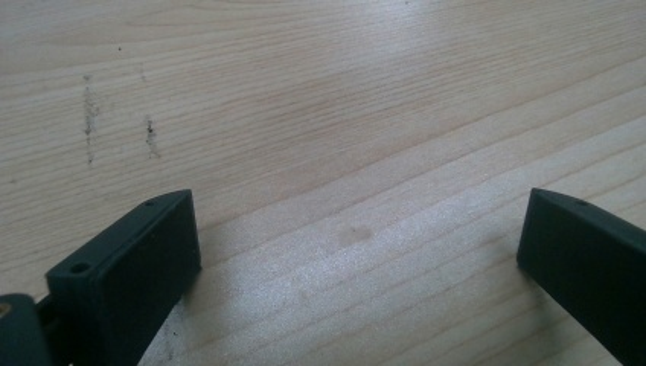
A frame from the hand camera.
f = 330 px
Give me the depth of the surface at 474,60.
Roughly 13.2 centimetres from the viewpoint.
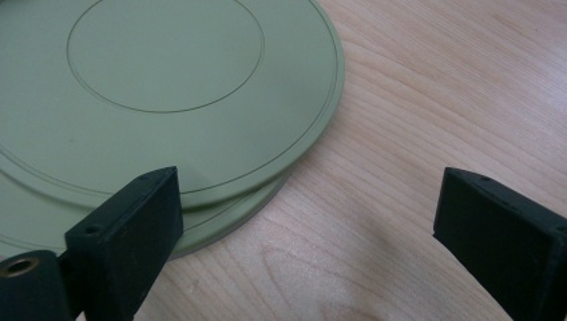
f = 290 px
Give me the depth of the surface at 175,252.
Roughly 9.9 centimetres from the viewpoint.
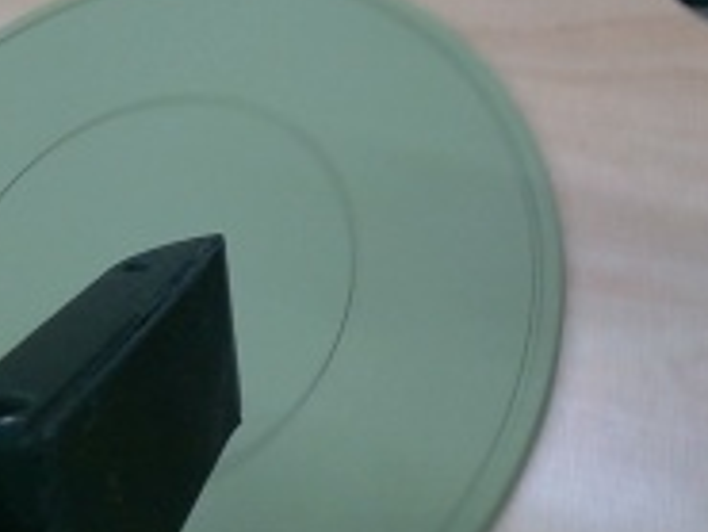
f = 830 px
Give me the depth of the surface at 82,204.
Roughly 19.0 centimetres from the viewpoint.
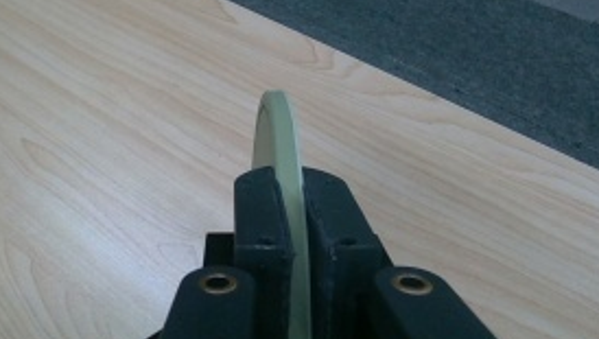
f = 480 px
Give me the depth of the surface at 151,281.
Roughly 25.4 centimetres from the viewpoint.
